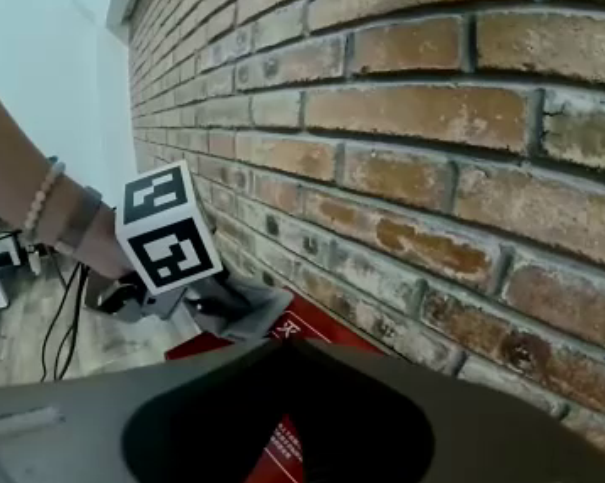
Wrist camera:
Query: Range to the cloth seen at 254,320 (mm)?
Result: ~322 millimeters.
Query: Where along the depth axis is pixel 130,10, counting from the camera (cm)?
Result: ~92.5 centimeters.
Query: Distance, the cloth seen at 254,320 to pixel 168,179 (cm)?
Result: ~20.7 centimeters.
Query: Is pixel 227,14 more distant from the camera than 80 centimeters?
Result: No.
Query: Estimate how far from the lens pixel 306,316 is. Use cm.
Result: ~32.4 centimeters.
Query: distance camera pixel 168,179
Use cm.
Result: ~18.8 centimeters.
